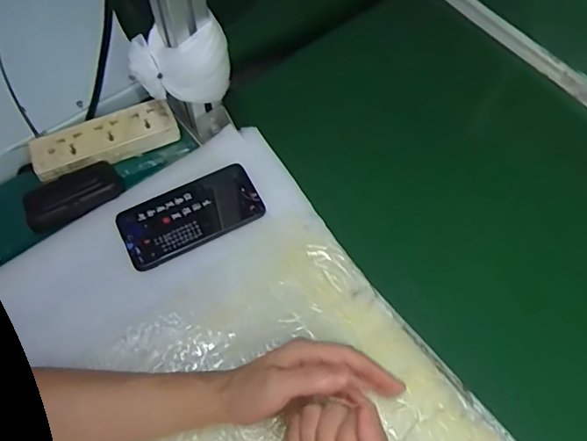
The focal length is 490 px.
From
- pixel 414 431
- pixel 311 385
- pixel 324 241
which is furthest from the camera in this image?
pixel 324 241

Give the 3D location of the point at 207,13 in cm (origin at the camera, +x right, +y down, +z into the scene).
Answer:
(-8.4, -20.3, 48.4)

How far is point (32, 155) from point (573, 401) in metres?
0.770

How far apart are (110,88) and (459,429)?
550mm

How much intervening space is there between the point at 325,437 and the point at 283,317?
0.150 m

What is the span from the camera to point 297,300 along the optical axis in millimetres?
524

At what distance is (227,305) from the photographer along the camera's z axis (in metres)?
0.521

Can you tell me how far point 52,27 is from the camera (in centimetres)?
68.1

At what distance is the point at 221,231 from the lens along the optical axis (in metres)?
0.548

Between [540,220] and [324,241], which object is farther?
[540,220]

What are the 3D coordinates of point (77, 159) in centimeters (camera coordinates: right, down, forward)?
(-25.1, -7.1, 57.2)

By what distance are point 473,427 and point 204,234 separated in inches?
13.18

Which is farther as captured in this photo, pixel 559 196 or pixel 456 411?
pixel 559 196

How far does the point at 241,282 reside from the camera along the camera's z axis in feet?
1.743

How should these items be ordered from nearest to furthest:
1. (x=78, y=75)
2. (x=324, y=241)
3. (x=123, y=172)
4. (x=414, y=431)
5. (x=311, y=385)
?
(x=311, y=385) < (x=414, y=431) < (x=324, y=241) < (x=123, y=172) < (x=78, y=75)

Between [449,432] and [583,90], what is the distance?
0.509 m

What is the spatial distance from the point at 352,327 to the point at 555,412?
380 mm

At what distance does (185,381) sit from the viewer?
427mm

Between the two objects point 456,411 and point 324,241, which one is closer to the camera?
point 456,411

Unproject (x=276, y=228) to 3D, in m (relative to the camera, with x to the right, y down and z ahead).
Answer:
(-0.019, 0.009, 0.557)

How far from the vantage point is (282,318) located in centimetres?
51.4

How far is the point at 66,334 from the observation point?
0.501 m

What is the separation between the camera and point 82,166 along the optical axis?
57.9 centimetres
